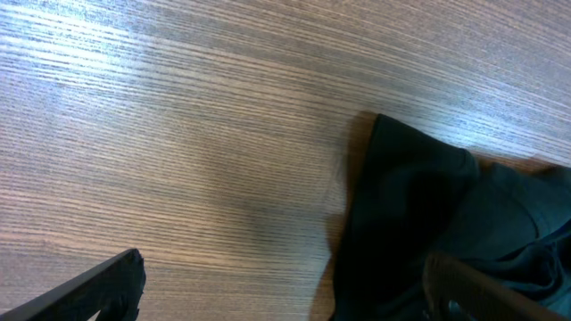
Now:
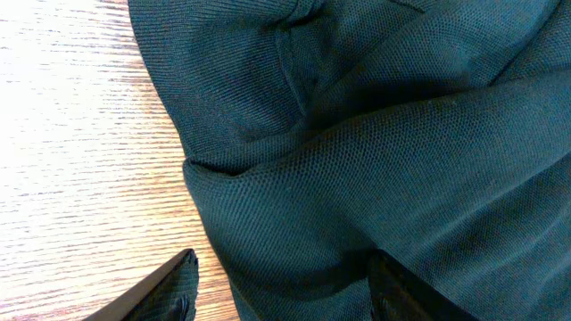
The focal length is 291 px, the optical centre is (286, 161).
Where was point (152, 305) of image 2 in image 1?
on the gripper
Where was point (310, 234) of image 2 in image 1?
moved
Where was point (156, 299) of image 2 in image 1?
on the gripper
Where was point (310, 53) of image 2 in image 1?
out of view
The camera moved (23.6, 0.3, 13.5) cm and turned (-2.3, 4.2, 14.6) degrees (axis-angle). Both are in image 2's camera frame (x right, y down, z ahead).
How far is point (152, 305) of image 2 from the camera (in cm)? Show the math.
In image 1: it moves with the camera, so can't triangulate
Depth ≈ 6.5 cm
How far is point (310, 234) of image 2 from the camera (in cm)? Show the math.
In image 1: it moved, so can't triangulate
Depth ≈ 8.4 cm
